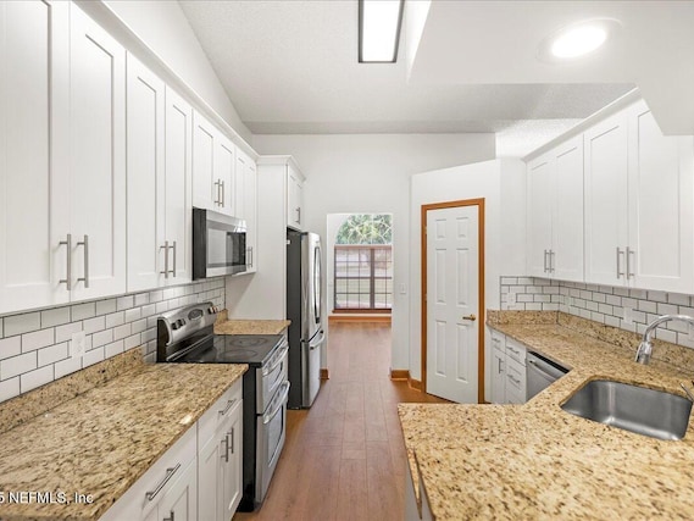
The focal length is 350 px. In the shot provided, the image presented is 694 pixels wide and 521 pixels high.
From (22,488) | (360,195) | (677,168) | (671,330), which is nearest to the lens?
(22,488)

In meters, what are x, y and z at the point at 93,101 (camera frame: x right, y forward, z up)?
(-0.93, 1.30, 0.58)

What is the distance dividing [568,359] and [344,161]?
10.8ft

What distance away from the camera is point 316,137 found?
4537 mm

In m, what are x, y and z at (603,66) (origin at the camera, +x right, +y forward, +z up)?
(0.73, 1.00, 0.55)

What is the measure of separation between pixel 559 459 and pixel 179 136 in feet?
7.31

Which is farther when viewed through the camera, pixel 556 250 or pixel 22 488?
pixel 556 250

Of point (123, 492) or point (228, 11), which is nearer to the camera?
point (123, 492)

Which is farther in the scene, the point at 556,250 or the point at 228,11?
the point at 556,250

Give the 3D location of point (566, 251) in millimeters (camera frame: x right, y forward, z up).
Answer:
(1746, 2807, 68)

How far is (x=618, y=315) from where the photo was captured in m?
2.65

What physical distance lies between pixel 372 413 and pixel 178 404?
7.91 feet

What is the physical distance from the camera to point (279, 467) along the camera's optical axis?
8.58ft

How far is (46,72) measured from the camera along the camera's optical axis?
1.10m

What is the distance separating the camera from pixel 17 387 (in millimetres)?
1313

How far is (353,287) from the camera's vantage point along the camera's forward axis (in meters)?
9.31

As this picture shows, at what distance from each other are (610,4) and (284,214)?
3032 mm

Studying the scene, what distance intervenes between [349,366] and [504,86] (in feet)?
12.8

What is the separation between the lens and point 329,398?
12.7 ft

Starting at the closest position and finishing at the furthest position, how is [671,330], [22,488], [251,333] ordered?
1. [22,488]
2. [671,330]
3. [251,333]

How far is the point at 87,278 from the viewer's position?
124cm

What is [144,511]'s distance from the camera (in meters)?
1.11

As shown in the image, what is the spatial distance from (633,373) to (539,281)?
158 cm
